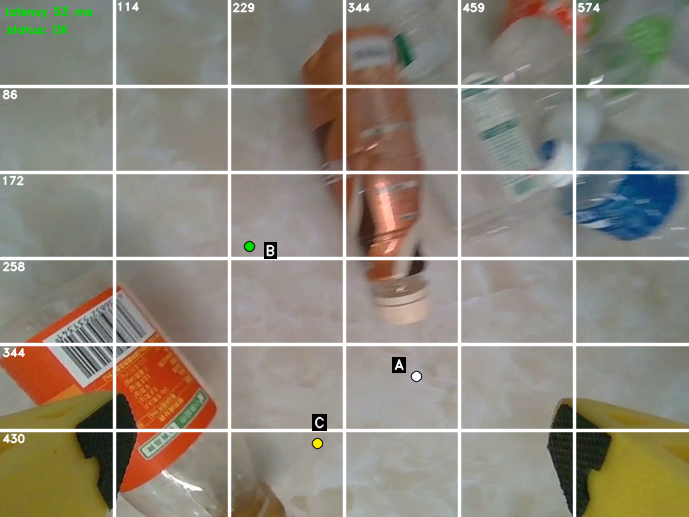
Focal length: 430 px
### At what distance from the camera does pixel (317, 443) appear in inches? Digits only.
10.1

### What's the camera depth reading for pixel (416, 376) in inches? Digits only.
11.1

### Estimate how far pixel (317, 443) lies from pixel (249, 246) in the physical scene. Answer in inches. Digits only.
5.0

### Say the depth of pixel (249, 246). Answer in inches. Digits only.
9.9

